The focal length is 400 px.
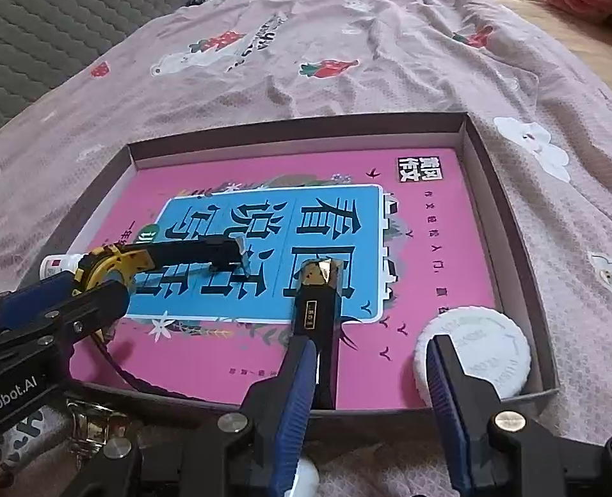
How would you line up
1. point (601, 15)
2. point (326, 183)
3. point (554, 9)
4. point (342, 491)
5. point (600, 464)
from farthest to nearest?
point (554, 9) → point (601, 15) → point (326, 183) → point (342, 491) → point (600, 464)

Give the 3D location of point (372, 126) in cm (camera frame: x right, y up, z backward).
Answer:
(5.0, 9.6, -29.4)

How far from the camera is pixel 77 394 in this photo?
0.533ft

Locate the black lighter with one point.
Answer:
(317, 310)

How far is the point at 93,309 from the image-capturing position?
161mm

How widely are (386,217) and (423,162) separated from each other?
0.223 ft

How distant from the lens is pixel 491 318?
6.06 inches

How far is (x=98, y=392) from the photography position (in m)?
0.16

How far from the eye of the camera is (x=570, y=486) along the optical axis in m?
0.06

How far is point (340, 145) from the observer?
306 millimetres

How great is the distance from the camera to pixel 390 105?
37.2 cm

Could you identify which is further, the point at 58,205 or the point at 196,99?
the point at 196,99

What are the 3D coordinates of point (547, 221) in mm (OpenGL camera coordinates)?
(154, 18, -219)

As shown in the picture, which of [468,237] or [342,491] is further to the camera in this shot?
[468,237]

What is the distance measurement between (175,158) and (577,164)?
1.164 feet

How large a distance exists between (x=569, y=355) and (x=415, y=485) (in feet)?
0.30

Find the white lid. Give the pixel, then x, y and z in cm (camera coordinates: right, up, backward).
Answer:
(474, 348), at (6.8, -4.2, -14.7)

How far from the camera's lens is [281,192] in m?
0.28

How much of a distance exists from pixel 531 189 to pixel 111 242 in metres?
0.31
